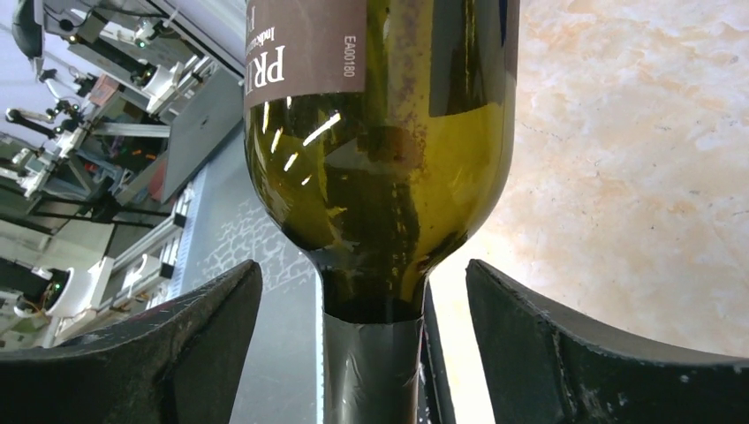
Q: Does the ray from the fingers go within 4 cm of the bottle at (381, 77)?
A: No.
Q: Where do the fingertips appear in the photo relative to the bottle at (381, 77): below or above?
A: Below.
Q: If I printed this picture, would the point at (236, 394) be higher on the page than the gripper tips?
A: No.
